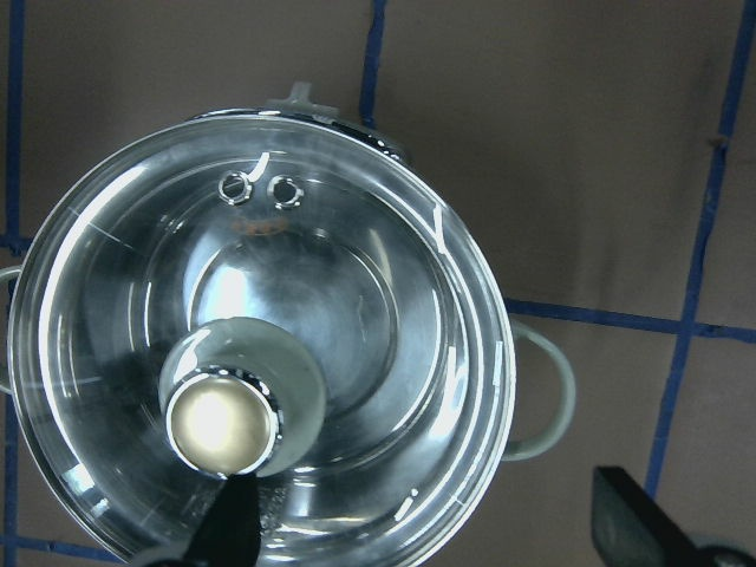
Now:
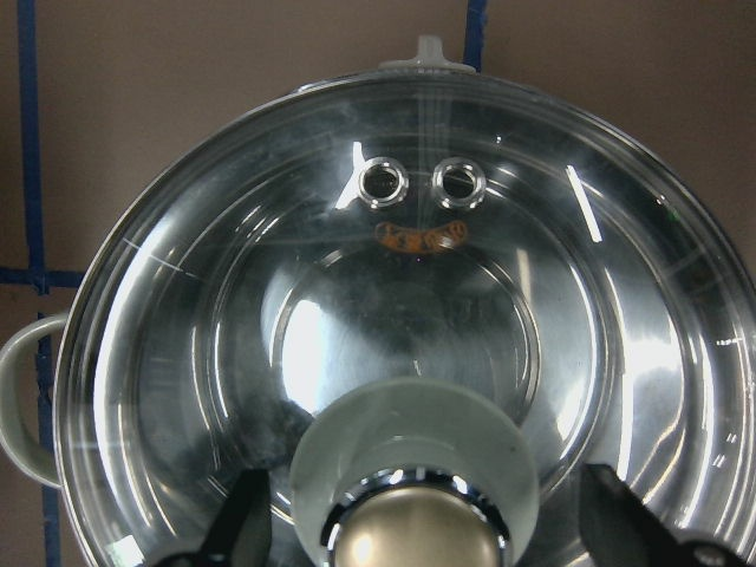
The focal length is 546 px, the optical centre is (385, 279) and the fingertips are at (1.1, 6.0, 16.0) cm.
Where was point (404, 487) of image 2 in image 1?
[227, 379]
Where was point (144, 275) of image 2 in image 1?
[83, 237]
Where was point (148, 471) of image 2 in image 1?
[76, 377]
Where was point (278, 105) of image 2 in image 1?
[174, 129]
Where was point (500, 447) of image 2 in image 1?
[298, 366]
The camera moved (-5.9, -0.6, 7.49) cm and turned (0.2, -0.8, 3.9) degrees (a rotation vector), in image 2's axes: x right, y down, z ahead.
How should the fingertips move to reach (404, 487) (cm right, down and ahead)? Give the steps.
Match in image 1: (227, 379)
Lens distortion: small
Corrected for the turn = (227, 379) rotated by (-0.2, 0.8, -3.9) degrees = (242, 391)
Shift in x = 242 - 404 = -162 px
Pixels from centre = 242 - 385 = -143 px
Depth = (focal length · move right - pixels from centre · move ahead) / shift = (546 · (-5.9) - (-143) · 7.49) / (-162) = (-3221.4 - (-1071.07)) / (-162) = -2150.33 / (-162) = 13.3 cm
Right of the camera = (x - centre x) · depth / focal length = (404 - 385) · 13.3 / 546 = 0.5 cm
Down from the camera = (y - centre y) · depth / focal length = (487 - 279) · 13.3 / 546 = 5.1 cm
Offset = (right, down, depth) - fingertips = (0.5, 5.1, 13.3) - (1.1, 6.0, 16.0) = (-0.6, -0.9, -2.7) cm
Between the fingers? maybe
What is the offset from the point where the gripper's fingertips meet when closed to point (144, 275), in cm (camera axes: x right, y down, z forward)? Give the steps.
Match in image 1: (83, 237)
Lens distortion: small
Corrected for the turn = (83, 237) rotated by (-0.2, 0.8, -3.9) degrees = (91, 259)
Shift in x = 91 - 144 = -53 px
Pixels from centre = 91 - 385 = -294 px
Depth = (focal length · move right - pixels from centre · move ahead) / shift = (546 · (-5.9) - (-294) · 7.49) / (-53) = (-3221.4 - (-2202.06)) / (-53) = -1019.34 / (-53) = 19.2 cm
Right of the camera = (x - centre x) · depth / focal length = (144 - 385) · 19.2 / 546 = -8.5 cm
Down from the camera = (y - centre y) · depth / focal length = (275 - 279) · 19.2 / 546 = -0.1 cm
Offset = (right, down, depth) - fingertips = (-8.5, -0.1, 19.2) - (1.1, 6.0, 16.0) = (-9.6, -6.1, 3.2) cm
Between the fingers? no
